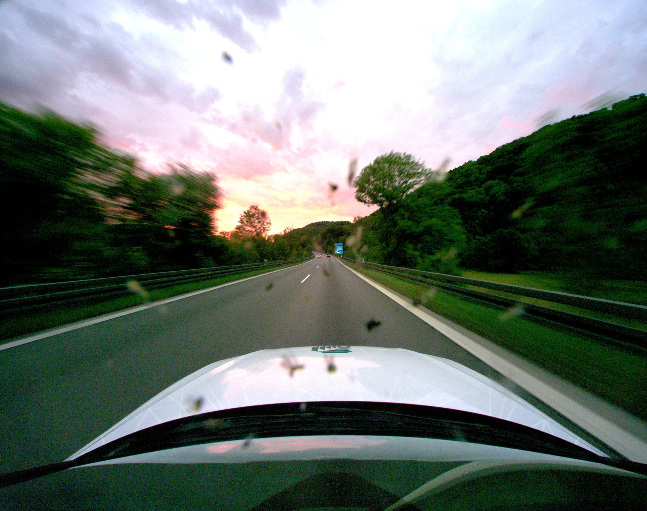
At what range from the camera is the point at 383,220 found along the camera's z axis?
121 feet

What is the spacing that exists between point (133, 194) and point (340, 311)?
14.6 meters

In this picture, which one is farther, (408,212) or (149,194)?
(408,212)

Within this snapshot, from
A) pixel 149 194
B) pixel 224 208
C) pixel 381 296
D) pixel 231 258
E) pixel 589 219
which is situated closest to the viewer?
pixel 381 296

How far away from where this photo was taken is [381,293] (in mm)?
9383

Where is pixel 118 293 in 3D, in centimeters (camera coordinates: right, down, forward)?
(-642, 117, 741)

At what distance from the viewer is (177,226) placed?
16.9m

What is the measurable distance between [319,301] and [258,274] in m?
14.0

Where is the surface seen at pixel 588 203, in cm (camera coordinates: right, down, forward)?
(1148, -222, 1067)

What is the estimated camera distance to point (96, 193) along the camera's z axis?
12460 mm

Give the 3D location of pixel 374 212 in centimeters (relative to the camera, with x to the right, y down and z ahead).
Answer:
(854, -752, 4466)

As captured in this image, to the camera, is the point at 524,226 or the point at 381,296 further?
the point at 524,226

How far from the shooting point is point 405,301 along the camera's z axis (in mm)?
7890

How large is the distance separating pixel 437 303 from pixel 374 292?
3.38 m

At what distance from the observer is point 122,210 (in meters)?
14.9

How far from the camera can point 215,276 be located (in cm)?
1399

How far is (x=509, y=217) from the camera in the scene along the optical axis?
1177 cm

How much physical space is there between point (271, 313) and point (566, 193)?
1276 centimetres

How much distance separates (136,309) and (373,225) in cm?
3566

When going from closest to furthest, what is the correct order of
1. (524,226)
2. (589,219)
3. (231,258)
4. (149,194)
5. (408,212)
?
(589,219) → (524,226) → (149,194) → (231,258) → (408,212)

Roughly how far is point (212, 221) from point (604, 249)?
22246mm

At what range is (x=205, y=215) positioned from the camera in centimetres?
1752

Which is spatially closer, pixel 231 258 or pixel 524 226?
pixel 524 226
